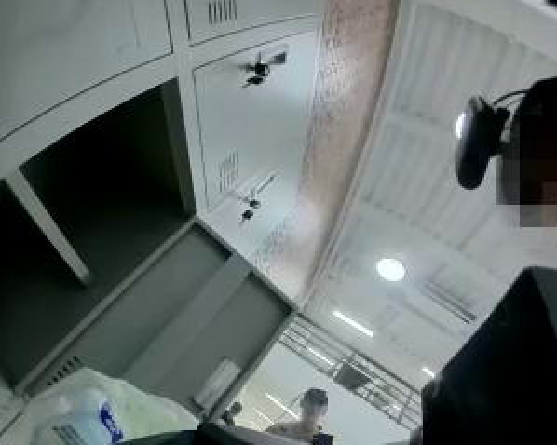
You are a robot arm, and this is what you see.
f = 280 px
Q1. Does the gap between the lens and the packet at pixel [81, 421] exceed 0.2 m? Yes or no?
A1. No.

Q2. Say the depth of pixel [438, 207]. I need it in m. Just the number.
A2. 4.22

Q3. Report the depth value at pixel [425, 82]. I need it in m. Just the number.
A3. 3.38

Q4. Need the camera-distance difference: pixel [386, 155] minus pixel [248, 267]. I need it in m. Just the number.
A4. 3.75

Q5. Camera-wise, pixel [203, 220] or pixel [421, 148], which is closer?
A5. pixel [203, 220]

Q6. From where this photo was taken, how far away is pixel [144, 84]? I need it in m. Just the number.
A6. 0.30

